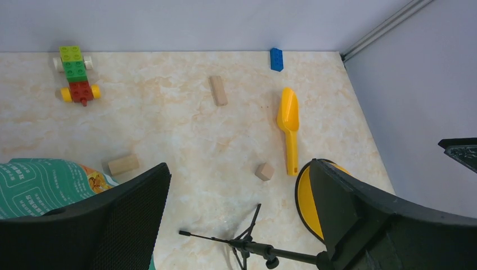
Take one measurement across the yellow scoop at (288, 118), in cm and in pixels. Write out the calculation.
Real span ≈ 22.5 cm
Opposite edges: (288, 88), (288, 174)
Span in the image = 174 - 88 = 86 px
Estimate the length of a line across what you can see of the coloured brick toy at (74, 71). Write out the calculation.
Real span ≈ 11.2 cm
Opposite edges: (67, 46), (84, 106)
Span in the image = sqrt((84 - 67)^2 + (106 - 46)^2) = 62 px
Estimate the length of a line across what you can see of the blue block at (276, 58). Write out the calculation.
Real span ≈ 6.9 cm
Opposite edges: (276, 48), (277, 71)
Span in the image = sqrt((277 - 276)^2 + (71 - 48)^2) = 23 px
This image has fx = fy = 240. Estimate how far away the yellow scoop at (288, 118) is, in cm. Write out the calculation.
Distance from the camera = focal length * real span / span in the image = 240 * 22.5 / 86 = 62.8 cm
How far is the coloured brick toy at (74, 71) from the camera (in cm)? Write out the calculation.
Distance from the camera = focal length * real span / span in the image = 240 * 11.2 / 62 = 43.4 cm
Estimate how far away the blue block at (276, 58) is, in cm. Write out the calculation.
Distance from the camera = focal length * real span / span in the image = 240 * 6.9 / 23 = 72.0 cm
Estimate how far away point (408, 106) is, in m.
0.772
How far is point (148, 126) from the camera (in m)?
0.512
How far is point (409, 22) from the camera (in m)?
0.727
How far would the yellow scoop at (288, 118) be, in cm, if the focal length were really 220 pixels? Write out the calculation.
Distance from the camera = focal length * real span / span in the image = 220 * 22.5 / 86 = 57.6 cm
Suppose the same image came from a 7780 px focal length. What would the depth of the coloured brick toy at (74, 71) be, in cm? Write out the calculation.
Distance from the camera = focal length * real span / span in the image = 7780 * 11.2 / 62 = 1405.4 cm
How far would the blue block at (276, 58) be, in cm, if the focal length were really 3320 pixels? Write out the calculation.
Distance from the camera = focal length * real span / span in the image = 3320 * 6.9 / 23 = 996.0 cm
